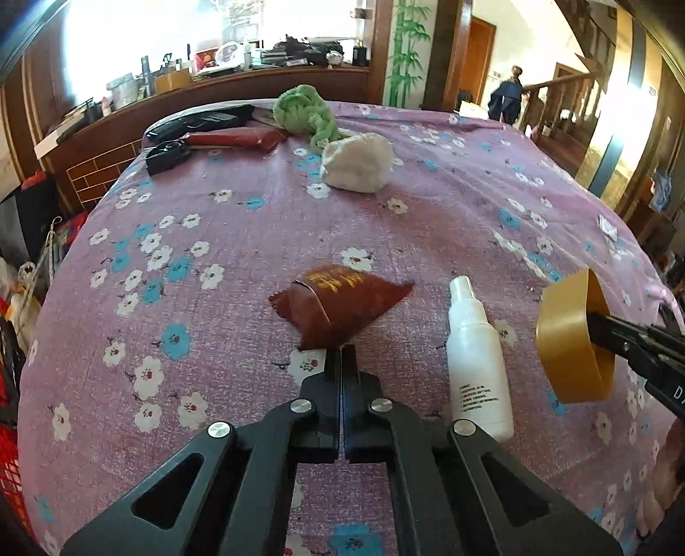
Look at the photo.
what depth is point (x=180, y=175) at
A: 0.432 m
B: 0.261 m
Answer: B
I'd like the distance from the camera to point (x=180, y=358).
A: 0.126 m
B: 0.065 m
Answer: A
Where along the depth axis is point (x=207, y=143), counting from the camera?
A: 1.203 m
B: 0.752 m
C: 0.294 m
D: 0.470 m
Answer: C
How far away does point (x=383, y=497) sit from the point where this was shot?
A: 0.052 m
B: 0.089 m
Answer: B
Need depth of point (x=308, y=408) from the camera.
A: 0.033 m
B: 0.022 m
C: 0.074 m
D: 0.050 m
Answer: C
What's the z-distance of point (x=235, y=204) from the camera?
A: 0.092 m
B: 0.219 m
C: 0.337 m
D: 0.142 m
Answer: B
